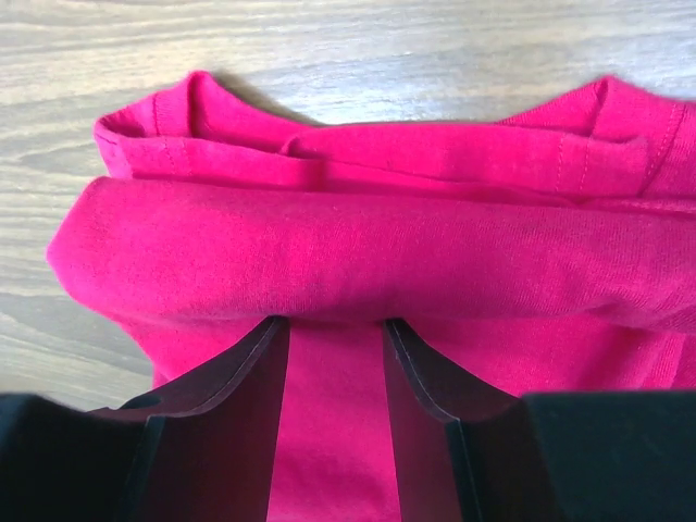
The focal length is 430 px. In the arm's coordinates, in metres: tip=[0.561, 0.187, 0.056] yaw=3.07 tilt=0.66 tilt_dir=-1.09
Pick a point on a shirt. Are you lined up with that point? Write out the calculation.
Shirt: pixel (359, 240)
Spot straight below the gripper: (333, 319)
Gap right in the image ~ 0.013 m
Gap up in the image ~ 0.032 m
Image right, in the arm's axes = (cos(yaw), sin(yaw)) = (cos(3.07), sin(3.07)) = (-0.997, 0.072)
Image up, in the arm's axes = (-sin(yaw), cos(yaw)) = (-0.072, -0.997)
Move = gap right * image right + gap up * image up = 0.013 * (-0.997, 0.072) + 0.032 * (-0.072, -0.997) = (-0.015, -0.031) m
Target = tip + move = (0.561, 0.187) + (-0.015, -0.031) = (0.546, 0.156) m
Distance to move = sqrt((-0.015)**2 + (-0.031)**2) = 0.034 m
Lined up (within 0.02 m)? 0.034 >= 0.02, so no
